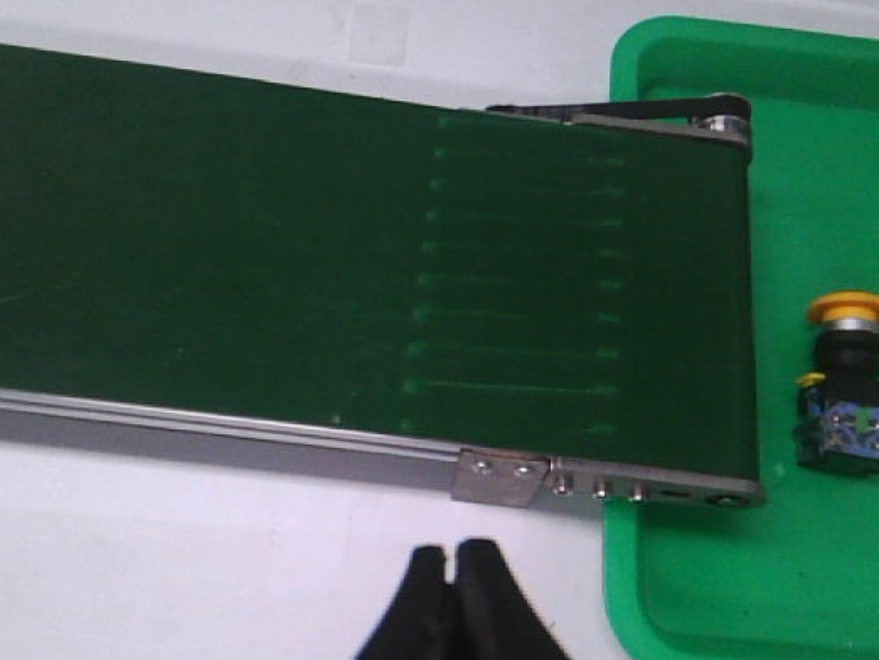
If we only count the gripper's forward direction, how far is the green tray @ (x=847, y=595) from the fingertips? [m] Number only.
0.208
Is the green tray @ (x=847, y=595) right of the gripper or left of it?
right
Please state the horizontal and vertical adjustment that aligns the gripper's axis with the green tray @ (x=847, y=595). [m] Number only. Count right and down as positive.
0.165, 0.141
